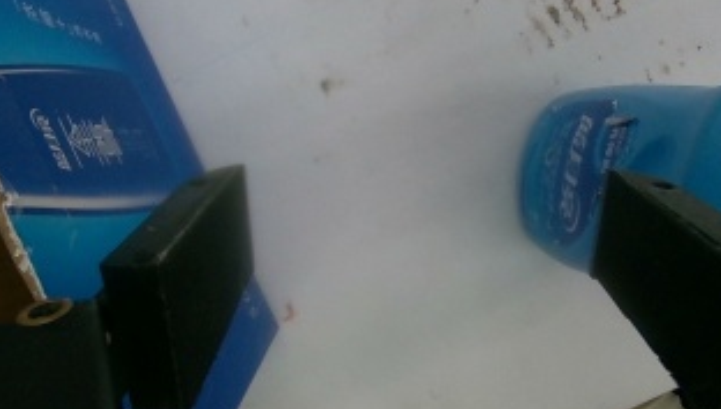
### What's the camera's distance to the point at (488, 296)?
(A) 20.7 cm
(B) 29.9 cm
B

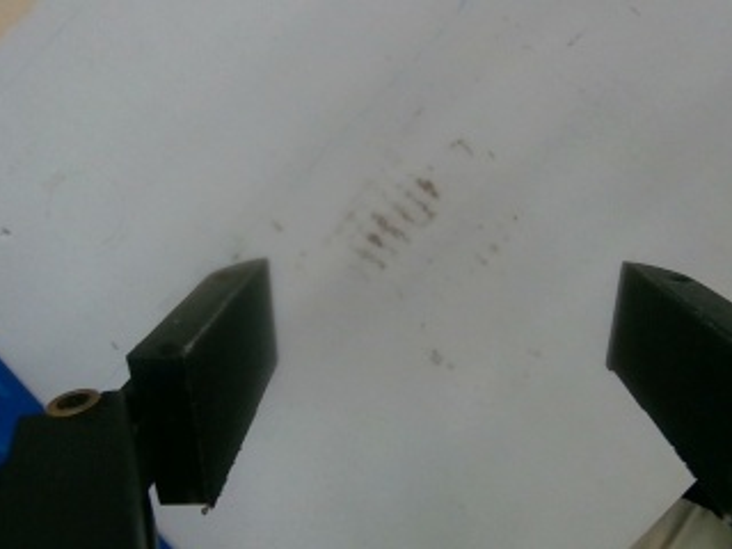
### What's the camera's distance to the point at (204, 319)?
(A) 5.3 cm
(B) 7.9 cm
B

